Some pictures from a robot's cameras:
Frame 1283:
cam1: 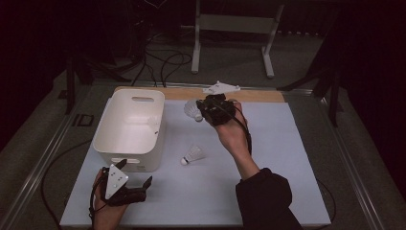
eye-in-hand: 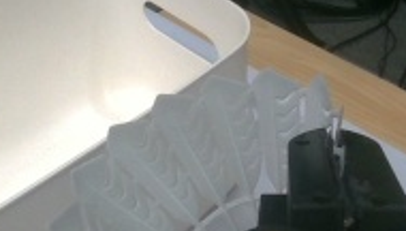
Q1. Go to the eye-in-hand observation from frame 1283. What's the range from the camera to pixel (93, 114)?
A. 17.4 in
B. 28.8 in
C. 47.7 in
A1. A.

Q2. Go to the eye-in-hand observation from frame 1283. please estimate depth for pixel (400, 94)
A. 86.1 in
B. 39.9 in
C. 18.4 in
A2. C.

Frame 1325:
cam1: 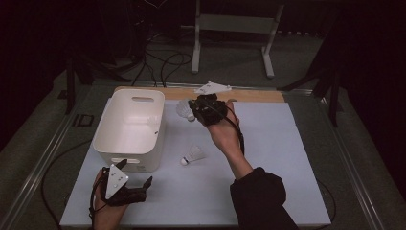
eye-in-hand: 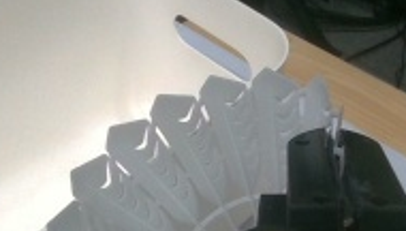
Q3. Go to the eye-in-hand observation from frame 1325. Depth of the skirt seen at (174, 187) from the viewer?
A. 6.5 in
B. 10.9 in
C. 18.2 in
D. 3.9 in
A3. A.

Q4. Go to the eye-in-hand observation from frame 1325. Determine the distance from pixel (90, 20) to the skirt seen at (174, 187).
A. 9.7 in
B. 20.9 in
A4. A.

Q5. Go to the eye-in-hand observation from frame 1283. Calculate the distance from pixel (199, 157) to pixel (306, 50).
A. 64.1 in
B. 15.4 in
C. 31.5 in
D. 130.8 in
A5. B.

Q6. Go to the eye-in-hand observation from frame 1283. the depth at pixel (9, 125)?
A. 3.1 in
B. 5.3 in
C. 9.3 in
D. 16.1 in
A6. D.

